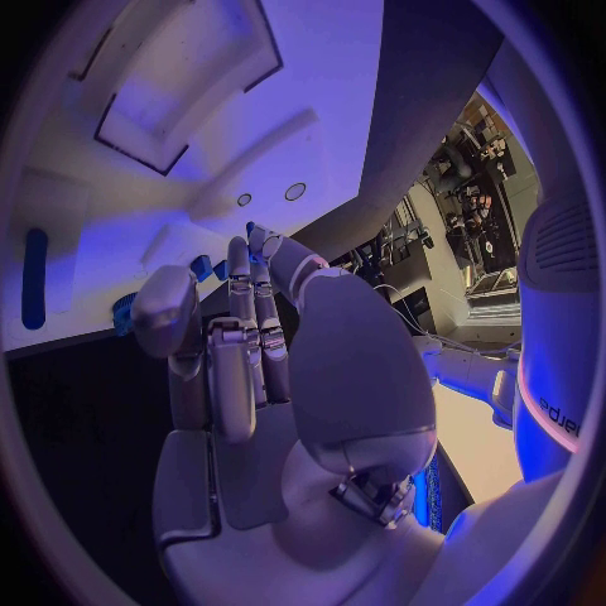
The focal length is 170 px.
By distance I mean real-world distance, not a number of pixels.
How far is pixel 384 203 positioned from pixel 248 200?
12.76 inches

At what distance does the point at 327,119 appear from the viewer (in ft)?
0.304

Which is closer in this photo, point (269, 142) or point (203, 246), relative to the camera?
point (269, 142)

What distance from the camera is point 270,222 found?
186 millimetres

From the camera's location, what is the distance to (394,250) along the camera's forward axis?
53.89 inches

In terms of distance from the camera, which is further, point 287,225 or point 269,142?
point 287,225

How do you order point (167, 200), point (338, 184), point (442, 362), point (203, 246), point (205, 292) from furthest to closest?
point (442, 362)
point (205, 292)
point (338, 184)
point (203, 246)
point (167, 200)

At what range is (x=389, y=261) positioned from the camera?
1406 mm

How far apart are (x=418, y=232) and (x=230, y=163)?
1686mm

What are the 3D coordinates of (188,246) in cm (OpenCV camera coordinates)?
(-10.7, -4.3, 14.2)

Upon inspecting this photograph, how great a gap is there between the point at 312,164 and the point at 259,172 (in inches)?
1.96

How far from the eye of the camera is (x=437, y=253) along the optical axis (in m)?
2.287

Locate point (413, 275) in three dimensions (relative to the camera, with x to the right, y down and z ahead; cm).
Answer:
(104.6, -19.2, 132.5)

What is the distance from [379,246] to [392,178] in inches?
21.69

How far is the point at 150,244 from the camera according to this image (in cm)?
10.8

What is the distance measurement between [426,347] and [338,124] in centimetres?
44.7

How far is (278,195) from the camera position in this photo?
0.474 feet

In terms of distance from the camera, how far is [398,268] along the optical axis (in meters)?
1.376

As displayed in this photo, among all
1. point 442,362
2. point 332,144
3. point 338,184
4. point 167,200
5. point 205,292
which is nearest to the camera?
point 167,200

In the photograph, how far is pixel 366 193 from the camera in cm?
24.8

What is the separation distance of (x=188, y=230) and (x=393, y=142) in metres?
0.227

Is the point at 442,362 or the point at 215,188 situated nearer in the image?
the point at 215,188

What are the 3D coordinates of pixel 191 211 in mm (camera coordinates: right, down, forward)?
(-84, -57, 110)
